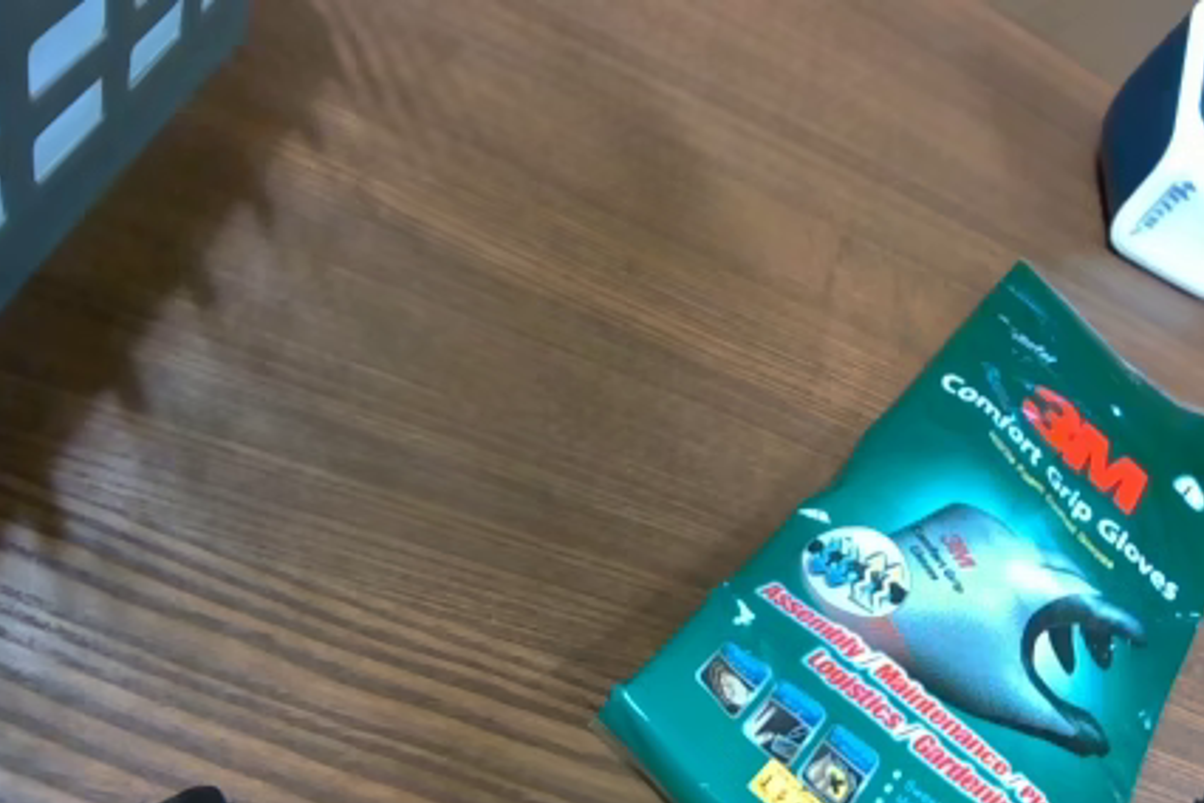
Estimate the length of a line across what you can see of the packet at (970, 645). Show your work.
Physical size ≈ 12.8 cm
Opposite edges: (815, 499), (1129, 796)
Apparent size = √((1129 − 815)² + (796 − 499)²) = 432 px
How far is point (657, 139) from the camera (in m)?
0.362
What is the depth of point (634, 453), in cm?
28.2
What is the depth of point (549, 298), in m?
0.298
